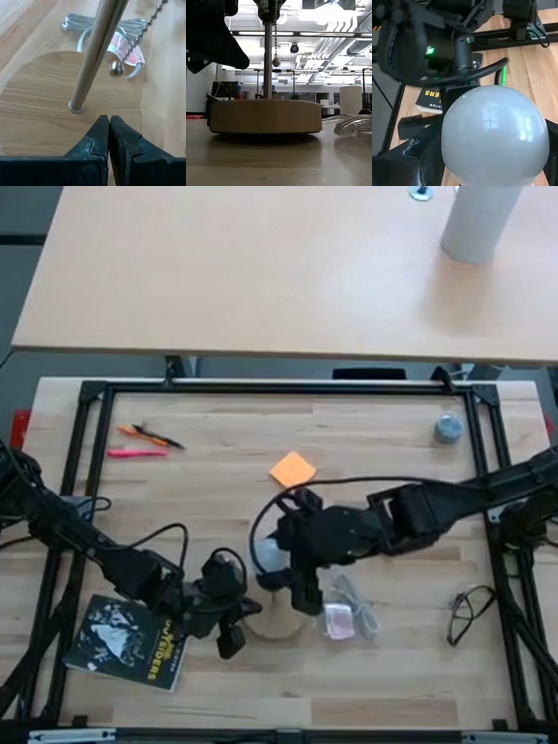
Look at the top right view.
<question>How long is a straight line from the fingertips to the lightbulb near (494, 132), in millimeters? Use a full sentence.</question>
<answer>The separation between the fingertips and the lightbulb near (494, 132) measures 35 millimeters.</answer>
